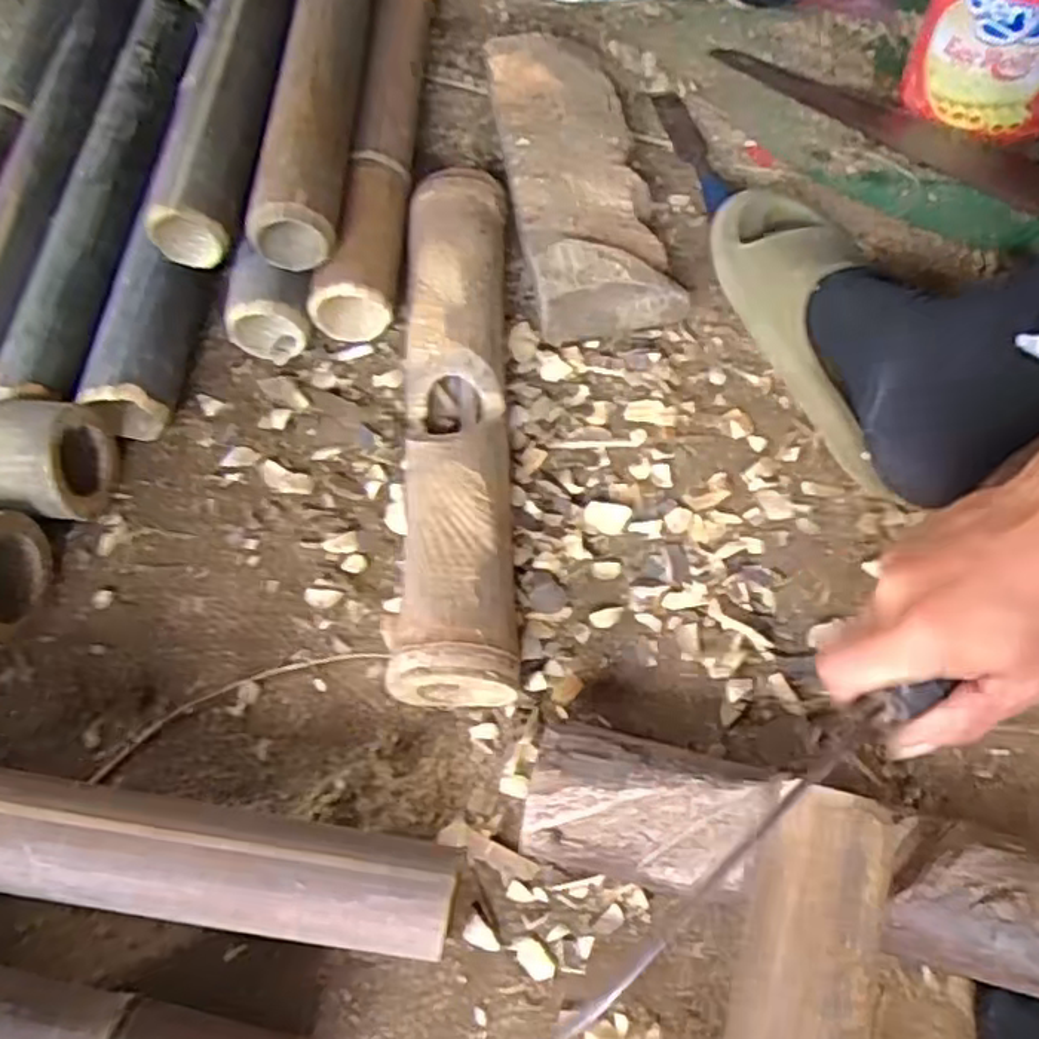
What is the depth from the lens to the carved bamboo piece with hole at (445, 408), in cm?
59.5
